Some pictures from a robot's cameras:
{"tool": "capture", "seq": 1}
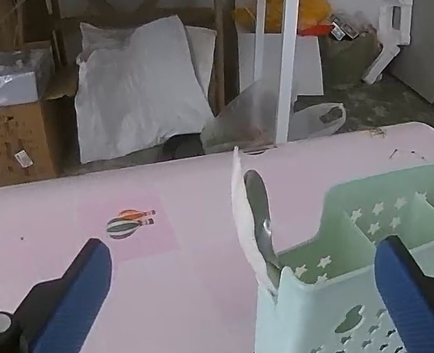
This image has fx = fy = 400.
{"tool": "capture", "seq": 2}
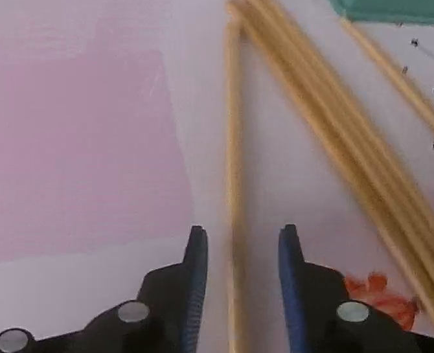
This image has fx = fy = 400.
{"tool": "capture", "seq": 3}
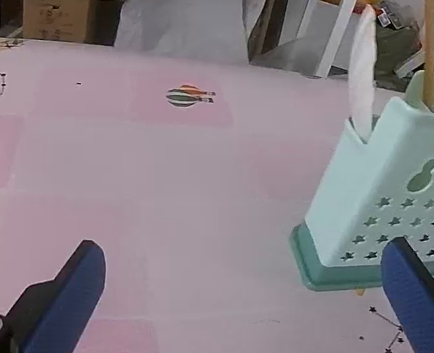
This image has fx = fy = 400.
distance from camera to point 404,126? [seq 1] 60.0 centimetres
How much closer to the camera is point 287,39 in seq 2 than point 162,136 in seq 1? 130.6 centimetres
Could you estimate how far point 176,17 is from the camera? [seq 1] 140.4 centimetres
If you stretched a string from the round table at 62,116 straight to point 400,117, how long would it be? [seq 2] 16.0 centimetres
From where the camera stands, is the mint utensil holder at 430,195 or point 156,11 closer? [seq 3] the mint utensil holder at 430,195
